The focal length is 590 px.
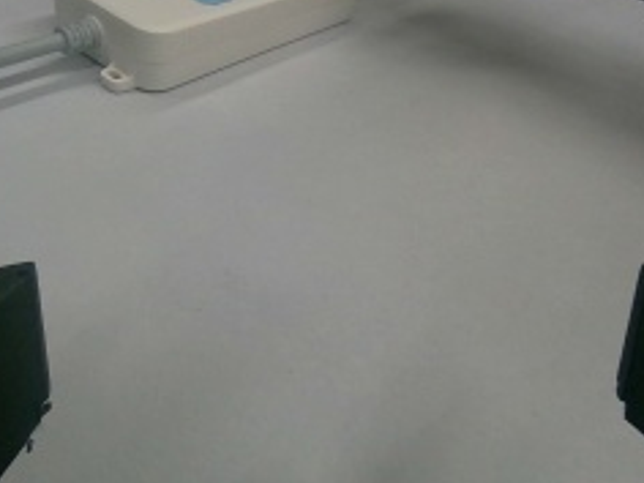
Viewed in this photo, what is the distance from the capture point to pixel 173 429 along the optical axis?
0.483 feet

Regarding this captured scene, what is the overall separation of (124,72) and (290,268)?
0.395 ft

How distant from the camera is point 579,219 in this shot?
26.0 centimetres

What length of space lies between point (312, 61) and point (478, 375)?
0.186m

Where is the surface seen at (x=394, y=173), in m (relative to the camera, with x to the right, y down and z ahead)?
(0.030, -0.028, 0.251)

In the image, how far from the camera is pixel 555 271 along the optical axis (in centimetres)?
23.0

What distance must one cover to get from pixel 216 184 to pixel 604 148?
0.205 m

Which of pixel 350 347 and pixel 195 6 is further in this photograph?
pixel 195 6

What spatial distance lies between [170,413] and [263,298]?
48mm

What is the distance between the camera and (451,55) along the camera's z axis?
13.72 inches

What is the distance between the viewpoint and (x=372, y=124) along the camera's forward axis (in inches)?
10.83

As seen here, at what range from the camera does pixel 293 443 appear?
15.3cm

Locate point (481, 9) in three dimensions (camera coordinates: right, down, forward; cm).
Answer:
(10.9, -16.0, 41.6)

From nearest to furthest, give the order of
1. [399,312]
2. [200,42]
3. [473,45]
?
[399,312], [200,42], [473,45]

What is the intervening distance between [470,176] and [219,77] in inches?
4.79

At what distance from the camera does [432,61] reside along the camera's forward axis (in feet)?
1.106

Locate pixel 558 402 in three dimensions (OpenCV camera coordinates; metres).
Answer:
(0.072, 0.049, 0.186)

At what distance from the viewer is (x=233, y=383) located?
16.1 cm

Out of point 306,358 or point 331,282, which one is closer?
point 306,358

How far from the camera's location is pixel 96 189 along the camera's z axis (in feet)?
0.659

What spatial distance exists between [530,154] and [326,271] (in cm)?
14.2

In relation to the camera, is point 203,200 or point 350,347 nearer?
point 350,347

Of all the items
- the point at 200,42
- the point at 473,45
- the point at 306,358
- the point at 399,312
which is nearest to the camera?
the point at 306,358
